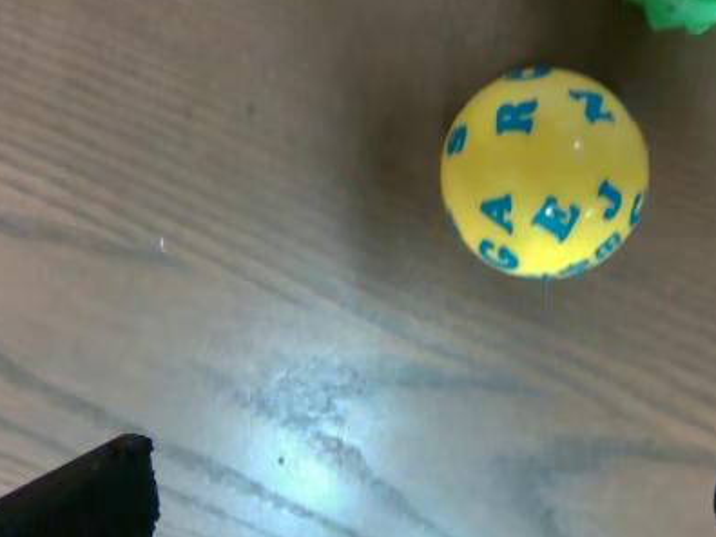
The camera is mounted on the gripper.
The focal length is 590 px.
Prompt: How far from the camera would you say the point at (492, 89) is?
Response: The point at (492, 89) sits about 17.4 centimeters away.

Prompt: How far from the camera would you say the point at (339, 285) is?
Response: The point at (339, 285) sits about 22.9 centimeters away.

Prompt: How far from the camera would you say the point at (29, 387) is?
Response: The point at (29, 387) sits about 24.6 centimeters away.

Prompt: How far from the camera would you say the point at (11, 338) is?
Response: The point at (11, 338) sits about 24.6 centimeters away.

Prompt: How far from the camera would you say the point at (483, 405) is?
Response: The point at (483, 405) sits about 22.6 centimeters away.

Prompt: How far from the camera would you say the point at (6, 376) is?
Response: The point at (6, 376) sits about 24.7 centimeters away.

